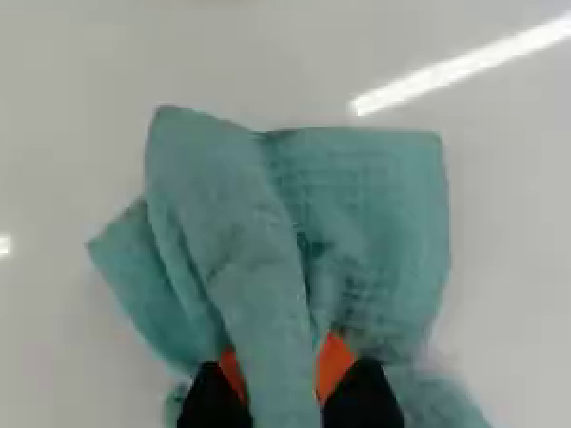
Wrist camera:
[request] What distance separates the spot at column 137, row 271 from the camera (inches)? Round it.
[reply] approximately 6in
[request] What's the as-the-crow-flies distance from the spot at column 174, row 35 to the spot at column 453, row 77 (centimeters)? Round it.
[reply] approximately 15cm
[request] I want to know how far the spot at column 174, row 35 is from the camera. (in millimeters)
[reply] approximately 250mm
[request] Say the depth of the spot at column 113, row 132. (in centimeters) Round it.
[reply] approximately 24cm
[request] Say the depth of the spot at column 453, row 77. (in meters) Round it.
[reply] approximately 0.24m
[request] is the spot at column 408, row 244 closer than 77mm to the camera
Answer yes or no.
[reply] no
